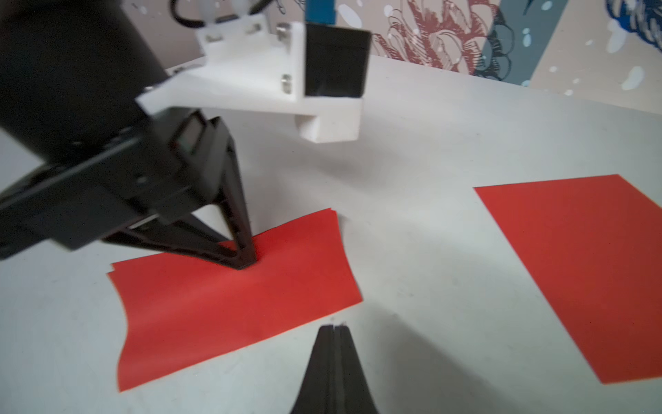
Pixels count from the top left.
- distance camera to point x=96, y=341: 14.7 centimeters.
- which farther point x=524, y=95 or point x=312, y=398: Point x=524, y=95.
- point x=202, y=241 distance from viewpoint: 14.4 centimeters.
